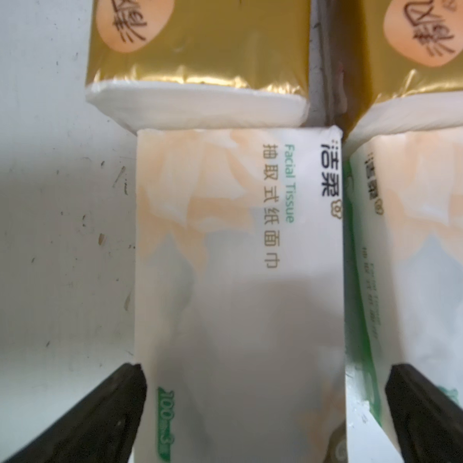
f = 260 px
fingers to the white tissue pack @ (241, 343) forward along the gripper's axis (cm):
0.9
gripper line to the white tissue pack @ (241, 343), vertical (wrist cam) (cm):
0.7 up
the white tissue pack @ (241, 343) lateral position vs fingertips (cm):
1.0 to the left
